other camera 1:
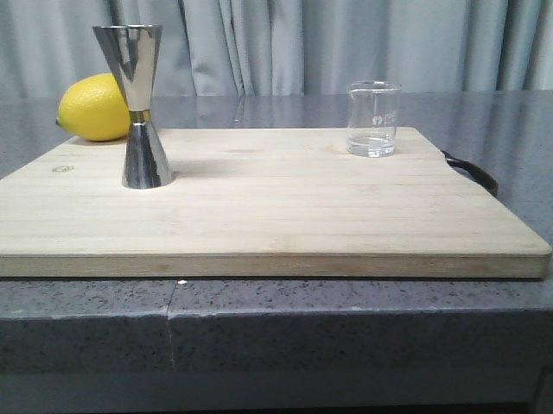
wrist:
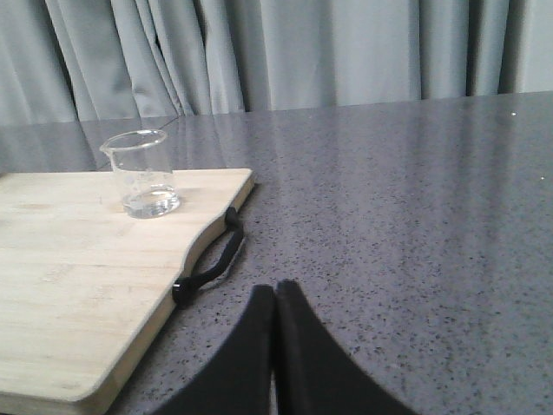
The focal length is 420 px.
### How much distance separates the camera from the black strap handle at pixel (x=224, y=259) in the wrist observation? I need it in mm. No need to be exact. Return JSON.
{"answer_mm": 282}

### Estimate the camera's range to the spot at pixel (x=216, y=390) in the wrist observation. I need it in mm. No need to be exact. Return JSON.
{"answer_mm": 69}

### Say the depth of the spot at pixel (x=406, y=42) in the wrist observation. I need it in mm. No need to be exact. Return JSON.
{"answer_mm": 643}

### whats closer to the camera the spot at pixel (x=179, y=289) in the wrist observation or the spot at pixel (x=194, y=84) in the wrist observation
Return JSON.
{"answer": "spot at pixel (x=179, y=289) in the wrist observation"}

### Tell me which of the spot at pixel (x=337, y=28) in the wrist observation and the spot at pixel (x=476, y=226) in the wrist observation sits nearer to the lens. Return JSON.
{"answer": "spot at pixel (x=476, y=226) in the wrist observation"}

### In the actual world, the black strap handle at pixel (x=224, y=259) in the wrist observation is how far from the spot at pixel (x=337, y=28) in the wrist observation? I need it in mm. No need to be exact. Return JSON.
{"answer_mm": 524}

